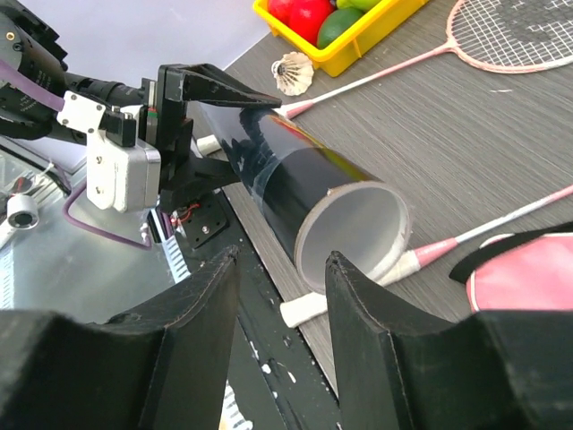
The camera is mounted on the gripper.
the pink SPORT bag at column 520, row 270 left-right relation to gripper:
right
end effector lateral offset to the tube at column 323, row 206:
19 millimetres right
